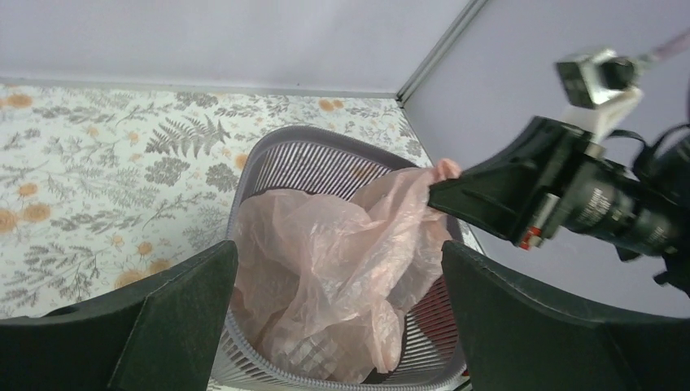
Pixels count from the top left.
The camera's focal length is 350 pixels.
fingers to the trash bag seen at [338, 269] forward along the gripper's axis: 45 millimetres
